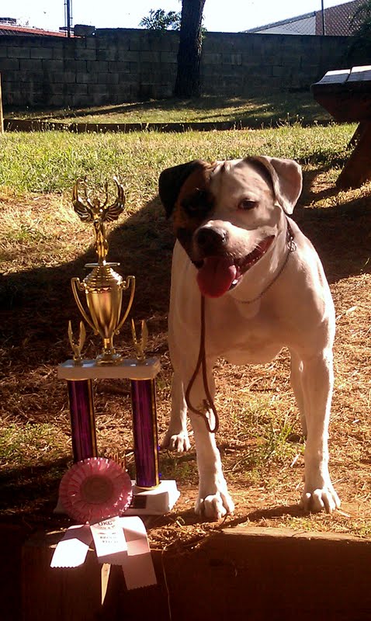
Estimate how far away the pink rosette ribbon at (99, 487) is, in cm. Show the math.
Endpoints: (58, 491), (132, 491)
True size: about 21.6 cm
Apparent size = 132 - 58 = 74 px
Focal length: about 770 px
Distance = focal length * true size / apparent size = 770 * 21.6 / 74 = 224.8 cm
